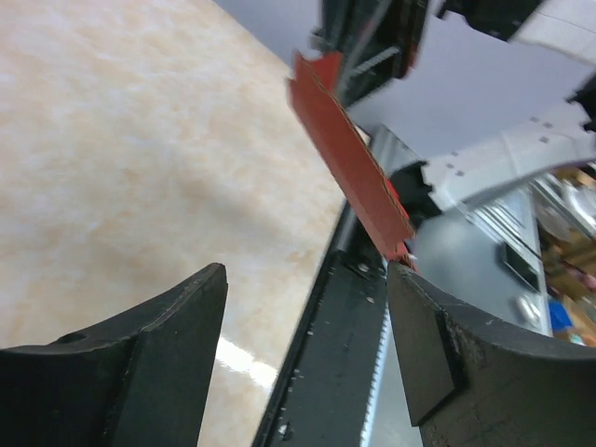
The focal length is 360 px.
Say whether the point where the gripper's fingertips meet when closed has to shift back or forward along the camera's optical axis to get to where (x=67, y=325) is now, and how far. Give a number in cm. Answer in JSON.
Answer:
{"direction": "forward", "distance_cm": 18.5}

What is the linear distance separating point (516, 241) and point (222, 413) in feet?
2.887

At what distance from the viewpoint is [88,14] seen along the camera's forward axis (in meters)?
0.505

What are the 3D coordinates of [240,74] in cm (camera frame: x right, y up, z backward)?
(-10.9, 26.1, -63.4)

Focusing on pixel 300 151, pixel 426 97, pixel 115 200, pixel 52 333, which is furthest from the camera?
pixel 426 97

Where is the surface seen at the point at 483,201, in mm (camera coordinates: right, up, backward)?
(430, 53, -859)

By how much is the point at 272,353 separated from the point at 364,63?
34.4 centimetres

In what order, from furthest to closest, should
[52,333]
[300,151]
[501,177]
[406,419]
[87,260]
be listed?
1. [300,151]
2. [406,419]
3. [501,177]
4. [87,260]
5. [52,333]

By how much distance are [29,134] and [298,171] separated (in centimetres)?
36.3

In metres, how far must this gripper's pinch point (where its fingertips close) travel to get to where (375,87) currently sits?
0.153

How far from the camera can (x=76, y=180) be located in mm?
397

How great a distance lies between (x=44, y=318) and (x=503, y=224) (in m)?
0.988

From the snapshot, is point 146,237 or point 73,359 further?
point 146,237

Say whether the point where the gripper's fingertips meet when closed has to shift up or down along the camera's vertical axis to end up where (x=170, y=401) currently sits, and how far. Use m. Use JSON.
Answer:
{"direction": "down", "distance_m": 0.026}

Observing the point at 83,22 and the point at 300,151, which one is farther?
the point at 300,151

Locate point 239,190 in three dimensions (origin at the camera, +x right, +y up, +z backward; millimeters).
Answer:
(-90, 48, -520)

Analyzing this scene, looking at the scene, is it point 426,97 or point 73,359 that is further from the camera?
point 426,97

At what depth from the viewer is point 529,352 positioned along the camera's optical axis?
5.8 centimetres

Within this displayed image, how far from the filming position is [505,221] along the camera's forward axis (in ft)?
3.173

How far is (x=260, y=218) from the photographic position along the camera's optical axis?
0.520 meters

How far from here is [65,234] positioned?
0.367 m

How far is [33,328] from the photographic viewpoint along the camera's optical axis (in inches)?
12.58

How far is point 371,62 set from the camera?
22.1cm

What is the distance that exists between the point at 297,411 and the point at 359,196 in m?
0.356

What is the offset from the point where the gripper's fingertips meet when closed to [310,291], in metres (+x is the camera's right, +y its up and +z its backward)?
(0.010, -0.075, -0.365)

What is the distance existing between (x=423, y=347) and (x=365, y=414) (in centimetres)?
42.1

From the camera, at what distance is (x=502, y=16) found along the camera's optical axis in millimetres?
278
